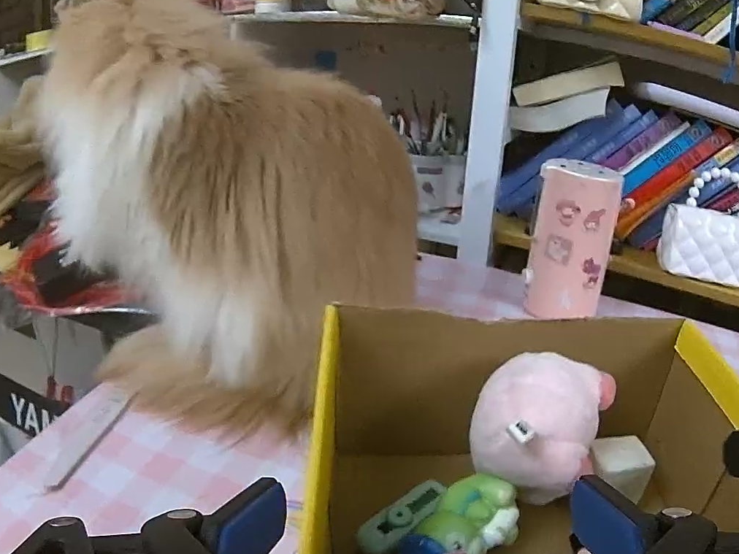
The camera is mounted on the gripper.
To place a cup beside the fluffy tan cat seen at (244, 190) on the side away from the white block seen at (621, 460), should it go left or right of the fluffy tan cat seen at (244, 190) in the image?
left
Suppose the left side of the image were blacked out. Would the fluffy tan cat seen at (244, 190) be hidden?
yes
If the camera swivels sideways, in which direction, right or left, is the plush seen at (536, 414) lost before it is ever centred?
left
